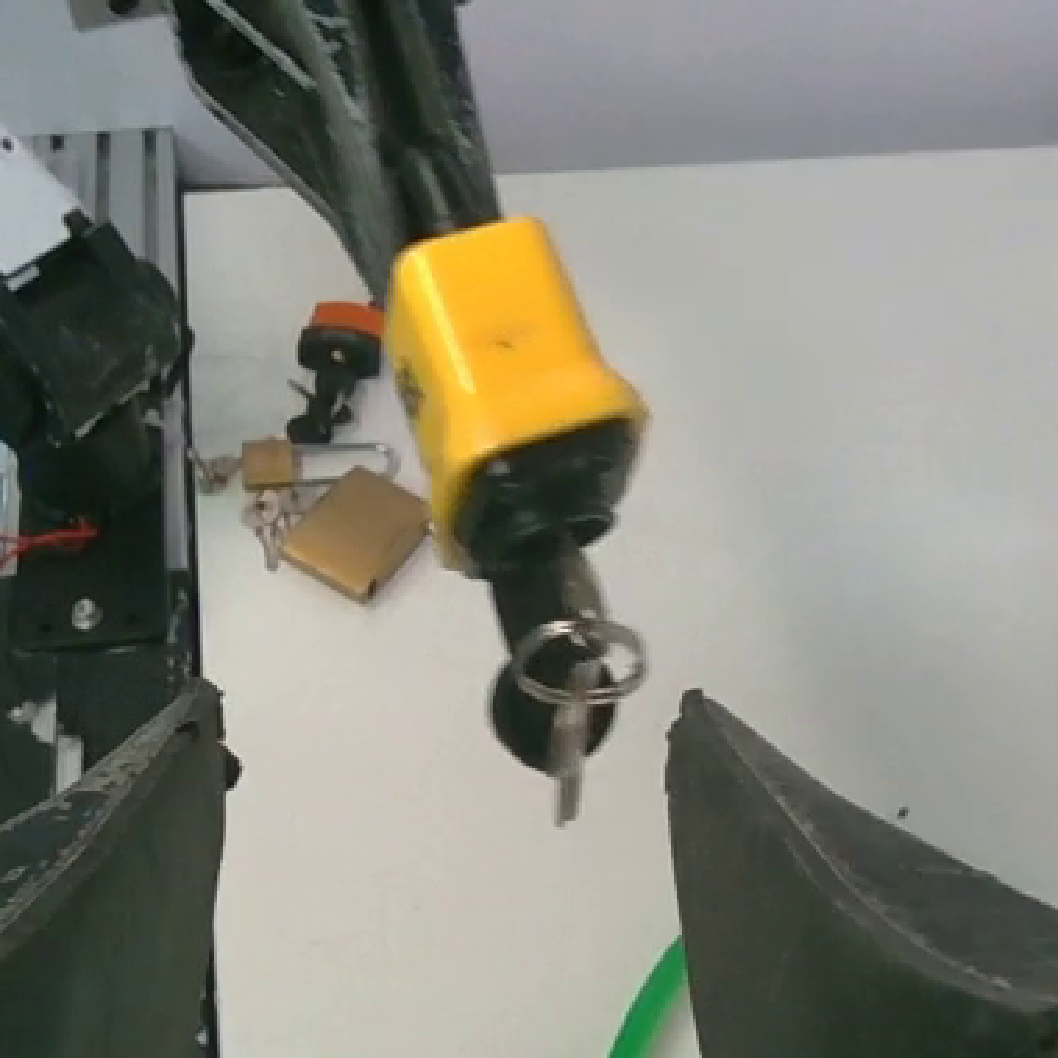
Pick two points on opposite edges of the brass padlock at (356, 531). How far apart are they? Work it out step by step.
Real size ~ 5.3 cm
Edges: (322, 500), (398, 570)
Apparent size = sqrt((398 - 322)**2 + (570 - 500)**2) = 103 px
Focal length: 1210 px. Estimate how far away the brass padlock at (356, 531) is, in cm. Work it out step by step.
Depth = focal length * real size / apparent size = 1210 * 5.3 / 103 = 62.3 cm
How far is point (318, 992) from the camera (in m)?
0.469
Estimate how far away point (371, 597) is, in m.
0.581
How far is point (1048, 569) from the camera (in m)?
0.615
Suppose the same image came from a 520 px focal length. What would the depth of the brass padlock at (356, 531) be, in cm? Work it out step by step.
Depth = focal length * real size / apparent size = 520 * 5.3 / 103 = 26.8 cm
